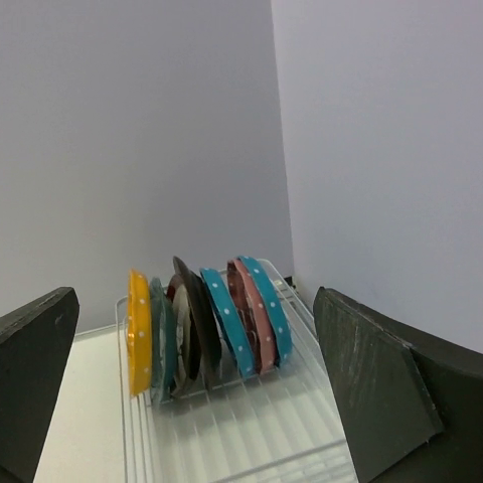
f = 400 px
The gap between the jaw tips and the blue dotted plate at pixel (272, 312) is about 43.7 cm.
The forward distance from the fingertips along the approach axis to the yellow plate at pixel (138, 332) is 16.8 cm.
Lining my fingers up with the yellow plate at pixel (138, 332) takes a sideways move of 7.3 cm to the left.
